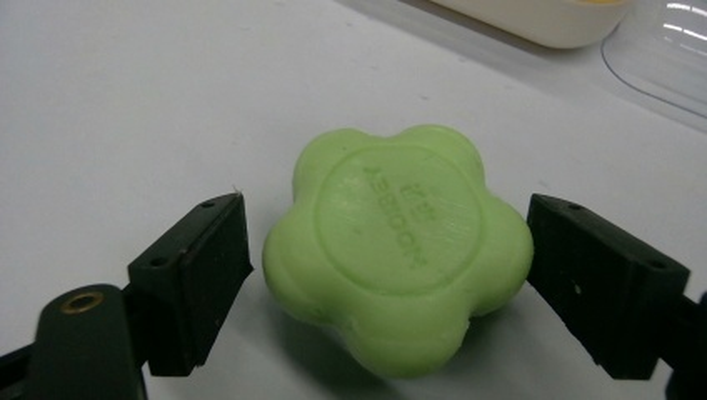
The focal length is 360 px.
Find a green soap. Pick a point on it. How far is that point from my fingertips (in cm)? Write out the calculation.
Where the fingertips would meet: pixel (381, 220), depth ≈ 11.2 cm
Green soap: pixel (399, 242), depth ≈ 7.9 cm
Ahead = object depth − fingertip depth = 7.9 − 11.2 = -3.3 cm
Right of the fingertips ≈ 0.1 cm
Down from the fingertips ≈ 0.3 cm
Total distance = √(ahead² + right² + down²) = √((-3.3)² + 0.1² + 0.3²) = 3.3 cm
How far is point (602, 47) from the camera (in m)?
0.15
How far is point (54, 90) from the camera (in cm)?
14.9
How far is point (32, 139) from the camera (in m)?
0.14
